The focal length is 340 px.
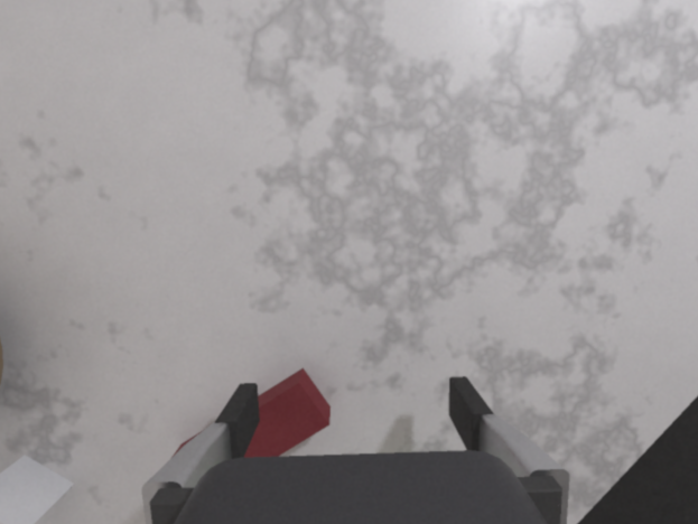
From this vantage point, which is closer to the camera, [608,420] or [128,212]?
[128,212]

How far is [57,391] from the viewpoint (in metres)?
0.199

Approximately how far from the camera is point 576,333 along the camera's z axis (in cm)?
20.0

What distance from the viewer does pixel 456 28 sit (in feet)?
0.578

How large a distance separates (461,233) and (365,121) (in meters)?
0.081

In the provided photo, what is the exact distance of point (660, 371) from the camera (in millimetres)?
205

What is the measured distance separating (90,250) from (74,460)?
0.426 feet

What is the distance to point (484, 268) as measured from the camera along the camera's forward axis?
0.194 m

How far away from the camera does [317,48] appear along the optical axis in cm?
17.6

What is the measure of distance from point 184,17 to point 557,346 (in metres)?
0.273

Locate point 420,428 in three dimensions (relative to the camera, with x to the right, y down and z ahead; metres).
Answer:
(0.044, 0.102, 0.207)

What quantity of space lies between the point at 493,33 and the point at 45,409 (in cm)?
32.8

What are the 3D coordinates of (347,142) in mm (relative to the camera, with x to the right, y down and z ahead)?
(0, -64, 183)

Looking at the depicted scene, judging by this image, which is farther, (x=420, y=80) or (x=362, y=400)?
(x=362, y=400)

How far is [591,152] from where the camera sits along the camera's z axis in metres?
0.186

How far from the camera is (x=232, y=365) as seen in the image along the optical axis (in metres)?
0.199

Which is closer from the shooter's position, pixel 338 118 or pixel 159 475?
pixel 159 475
